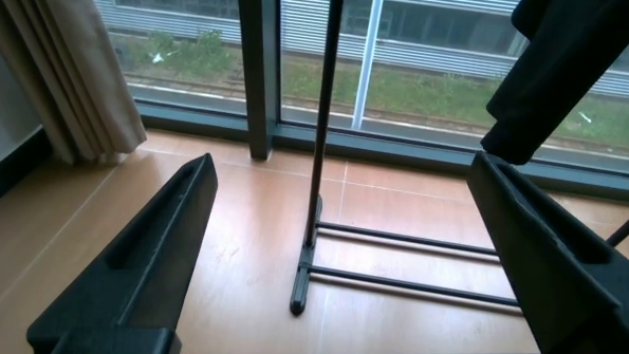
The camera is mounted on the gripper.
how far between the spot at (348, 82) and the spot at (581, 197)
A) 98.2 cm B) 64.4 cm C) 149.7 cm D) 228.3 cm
A
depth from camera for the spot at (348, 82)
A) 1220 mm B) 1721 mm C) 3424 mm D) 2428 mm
A
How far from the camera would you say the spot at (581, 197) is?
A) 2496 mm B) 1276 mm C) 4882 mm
B
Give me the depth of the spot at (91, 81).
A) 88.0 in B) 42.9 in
B
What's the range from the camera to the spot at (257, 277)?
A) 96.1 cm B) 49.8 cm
A
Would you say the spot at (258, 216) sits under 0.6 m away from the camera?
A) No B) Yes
A
